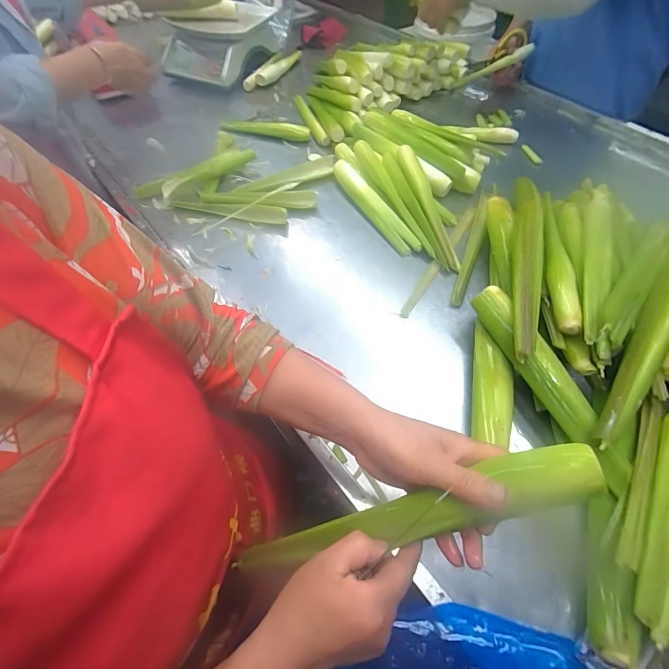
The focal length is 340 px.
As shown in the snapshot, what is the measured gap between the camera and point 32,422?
0.153m

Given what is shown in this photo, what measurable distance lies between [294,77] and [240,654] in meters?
1.277

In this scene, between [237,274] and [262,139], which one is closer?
[237,274]

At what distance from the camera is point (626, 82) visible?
865 millimetres

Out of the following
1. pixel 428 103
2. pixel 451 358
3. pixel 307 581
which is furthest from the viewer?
pixel 428 103

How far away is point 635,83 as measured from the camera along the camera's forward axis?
0.865 metres

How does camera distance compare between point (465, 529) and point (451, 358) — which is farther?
point (451, 358)

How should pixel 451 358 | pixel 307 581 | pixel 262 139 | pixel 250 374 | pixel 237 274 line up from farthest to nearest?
pixel 262 139, pixel 237 274, pixel 451 358, pixel 250 374, pixel 307 581

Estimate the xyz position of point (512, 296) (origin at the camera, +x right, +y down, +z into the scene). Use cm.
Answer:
(25.3, -5.4, 48.9)

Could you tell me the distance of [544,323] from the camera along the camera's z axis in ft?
1.585

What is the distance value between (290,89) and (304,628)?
1.183m

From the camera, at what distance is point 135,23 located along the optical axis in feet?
4.160

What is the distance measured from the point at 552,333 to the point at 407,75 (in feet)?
2.631

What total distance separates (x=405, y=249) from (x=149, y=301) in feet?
1.628

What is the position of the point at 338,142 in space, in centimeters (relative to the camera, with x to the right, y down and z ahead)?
(1.1, -45.3, 81.3)

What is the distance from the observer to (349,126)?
824 millimetres

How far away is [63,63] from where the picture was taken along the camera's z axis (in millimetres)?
630

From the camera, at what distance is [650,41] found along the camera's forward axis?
76.8cm

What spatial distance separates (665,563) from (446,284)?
42.7 cm

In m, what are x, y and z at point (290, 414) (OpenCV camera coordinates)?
(-0.040, 0.073, 0.311)

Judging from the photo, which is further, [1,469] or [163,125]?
[163,125]

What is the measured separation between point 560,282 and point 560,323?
2.33 inches

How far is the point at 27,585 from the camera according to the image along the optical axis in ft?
0.439
